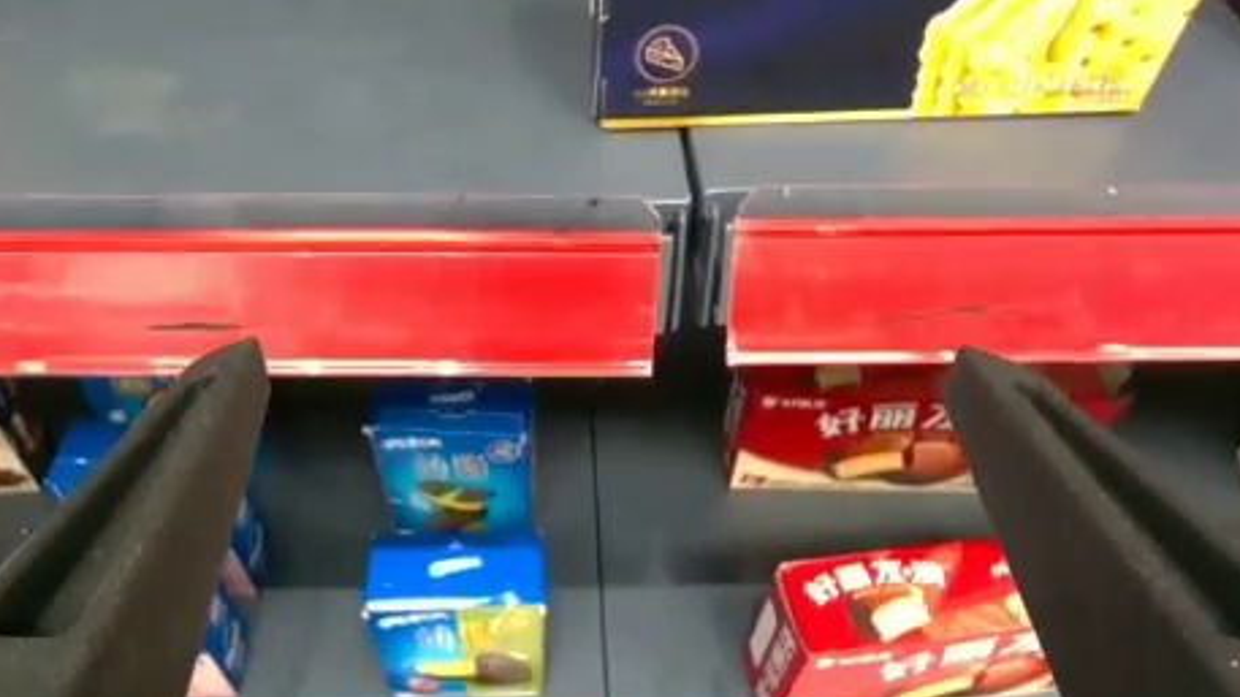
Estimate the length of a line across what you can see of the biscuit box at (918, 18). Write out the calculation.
True size ≈ 15.6 cm
Edge pixels: (598, 18), (1187, 18)
Apparent size = 1187 - 598 = 589 px
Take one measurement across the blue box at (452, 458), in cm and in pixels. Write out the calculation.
True size ≈ 9.8 cm
Edge pixels: (375, 458), (530, 458)
Apparent size = 530 - 375 = 155 px
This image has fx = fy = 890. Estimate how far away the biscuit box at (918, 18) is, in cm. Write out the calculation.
Depth = focal length · true size / apparent size = 890 · 15.6 / 589 = 23.6 cm
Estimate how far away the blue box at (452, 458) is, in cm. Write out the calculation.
Depth = focal length · true size / apparent size = 890 · 9.8 / 155 = 56.3 cm
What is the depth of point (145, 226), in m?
0.238
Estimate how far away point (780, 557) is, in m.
0.627
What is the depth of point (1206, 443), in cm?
67.4
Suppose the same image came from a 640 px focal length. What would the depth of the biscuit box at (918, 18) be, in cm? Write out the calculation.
Depth = focal length · true size / apparent size = 640 · 15.6 / 589 = 17.0 cm
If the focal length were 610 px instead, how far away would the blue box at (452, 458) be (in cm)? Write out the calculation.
Depth = focal length · true size / apparent size = 610 · 9.8 / 155 = 38.6 cm
